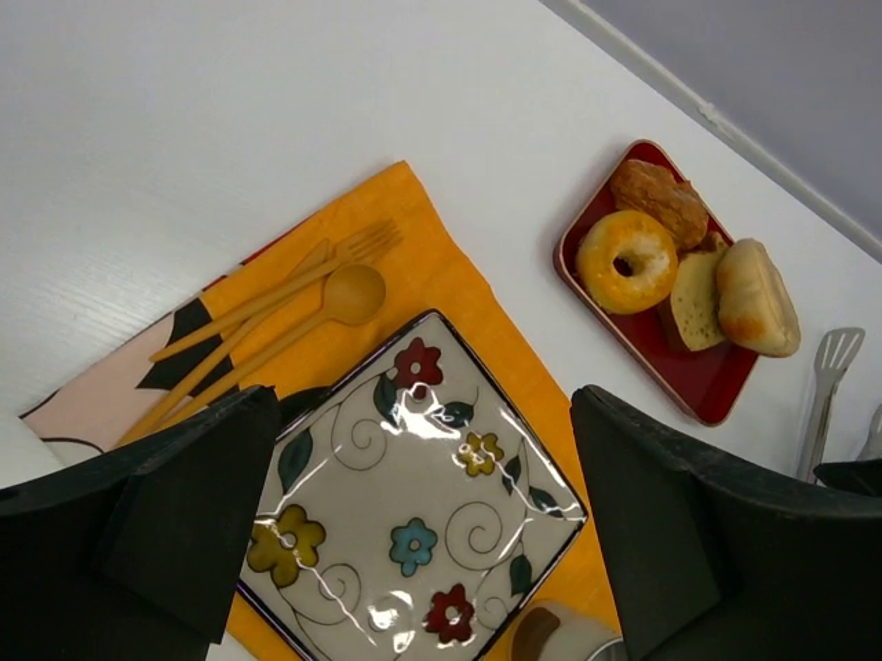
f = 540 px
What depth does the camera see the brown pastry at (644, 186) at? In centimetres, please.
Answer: ~46.1 cm
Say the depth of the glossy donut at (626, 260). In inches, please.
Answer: ~17.9 in
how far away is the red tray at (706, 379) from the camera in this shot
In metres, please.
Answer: ~0.502 m
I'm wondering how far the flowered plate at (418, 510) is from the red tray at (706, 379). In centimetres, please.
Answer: ~30.3 cm
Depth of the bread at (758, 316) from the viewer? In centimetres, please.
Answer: ~44.1 cm
